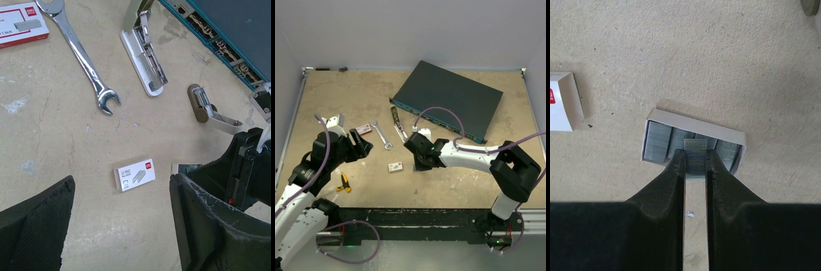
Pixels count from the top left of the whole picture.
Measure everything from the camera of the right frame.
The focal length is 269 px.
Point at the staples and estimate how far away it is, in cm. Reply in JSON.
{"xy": [696, 153], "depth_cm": 14.8}
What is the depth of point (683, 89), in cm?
14.8
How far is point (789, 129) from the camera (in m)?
0.153
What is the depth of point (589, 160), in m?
0.176
